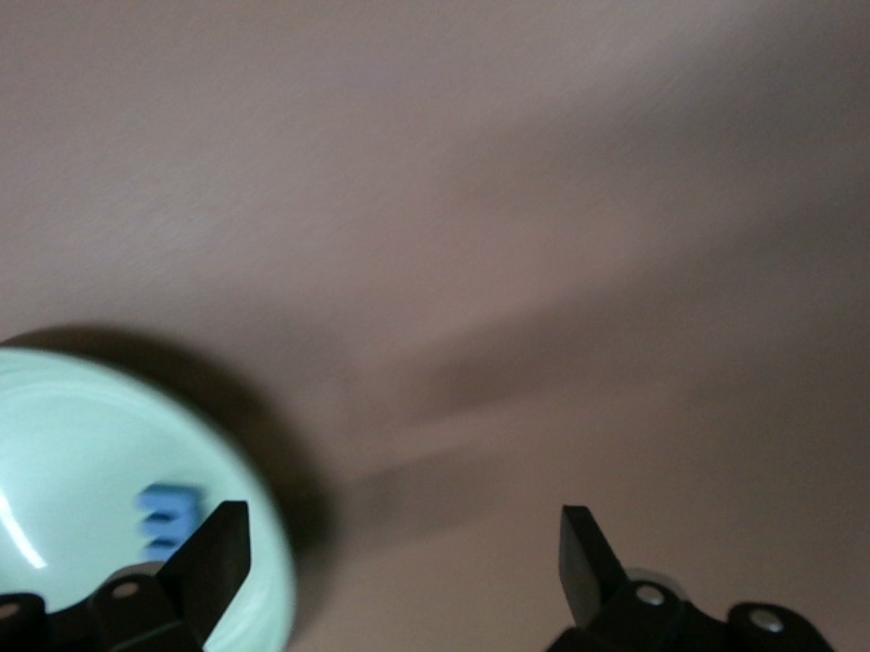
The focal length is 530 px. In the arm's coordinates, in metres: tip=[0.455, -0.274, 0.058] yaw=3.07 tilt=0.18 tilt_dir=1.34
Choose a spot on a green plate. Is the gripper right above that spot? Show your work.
Green plate: pixel (91, 435)
Spot straight below the gripper: (419, 435)
Gap right in the image ≈ -0.142 m
Gap up in the image ≈ 0.002 m
Image right, in the arm's axes = (cos(yaw), sin(yaw)) = (cos(3.07), sin(3.07)) = (-0.997, 0.072)
Image up, in the arm's axes = (-sin(yaw), cos(yaw)) = (-0.072, -0.997)
Move = gap right · image right + gap up · image up = -0.142 · (-0.997, 0.072) + 0.002 · (-0.072, -0.997) = (0.141, -0.012) m
New position = tip + move = (0.455, -0.274) + (0.141, -0.012) = (0.596, -0.286) m
Length of the move = √(0.141² + (-0.012)²) = 0.142 m
Lined up (within 0.02 m)? 0.142 ≥ 0.02, so no
